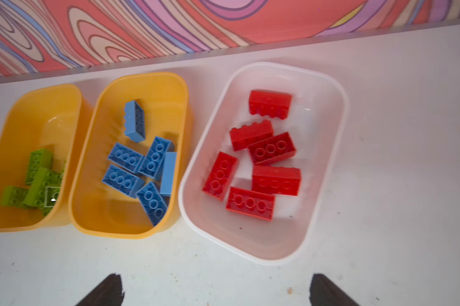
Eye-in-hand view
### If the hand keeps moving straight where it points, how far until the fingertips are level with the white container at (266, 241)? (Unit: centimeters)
roughly 14.8 centimeters

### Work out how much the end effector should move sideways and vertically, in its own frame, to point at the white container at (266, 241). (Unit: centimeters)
right by 7.5 centimeters, then down by 12.4 centimeters

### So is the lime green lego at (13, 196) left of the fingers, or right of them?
left

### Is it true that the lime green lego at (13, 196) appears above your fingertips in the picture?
yes

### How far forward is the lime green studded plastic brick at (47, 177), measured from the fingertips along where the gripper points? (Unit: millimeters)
roughly 262 millimeters

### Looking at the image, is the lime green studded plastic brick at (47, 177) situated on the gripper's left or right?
left

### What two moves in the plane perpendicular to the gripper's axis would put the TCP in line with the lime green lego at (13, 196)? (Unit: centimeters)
left by 33.7 centimeters, then down by 10.7 centimeters

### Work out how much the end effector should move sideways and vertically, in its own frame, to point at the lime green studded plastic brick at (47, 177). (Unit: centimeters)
left by 29.2 centimeters, then down by 8.8 centimeters

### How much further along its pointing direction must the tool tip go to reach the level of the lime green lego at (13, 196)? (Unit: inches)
roughly 9.2 inches

